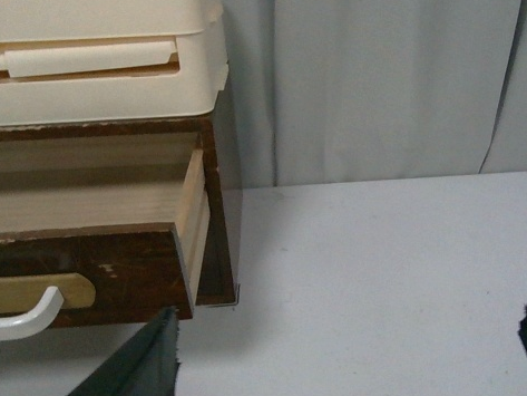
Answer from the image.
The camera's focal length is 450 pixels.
**Please say distance from gripper finger tip until the drawer at x=51, y=252.**
9.2 inches.

